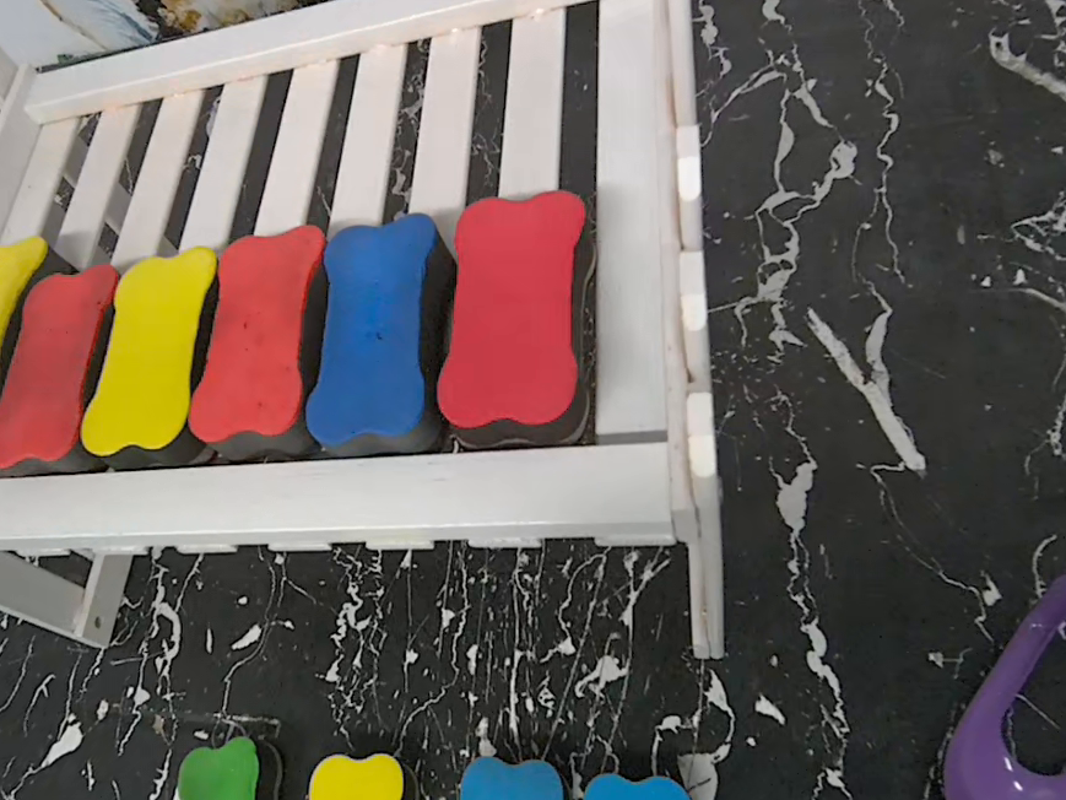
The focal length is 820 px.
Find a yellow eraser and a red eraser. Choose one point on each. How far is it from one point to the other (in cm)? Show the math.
Yellow eraser: at (358, 788), depth ≈ 31.7 cm
Red eraser: at (55, 363), depth ≈ 27.3 cm
Offset in the image plane ≈ 17.7 cm
Depth offset = 31.7 − 27.3 = 4.4 cm
Distance = √(offset in the image plane² + depth offset²) = √(17.7² + 4.4²) = 18.2 cm
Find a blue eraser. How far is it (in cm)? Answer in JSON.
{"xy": [513, 798], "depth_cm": 29.8}
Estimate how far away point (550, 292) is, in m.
0.225
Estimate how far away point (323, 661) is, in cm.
36.4
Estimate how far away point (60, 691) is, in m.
0.398
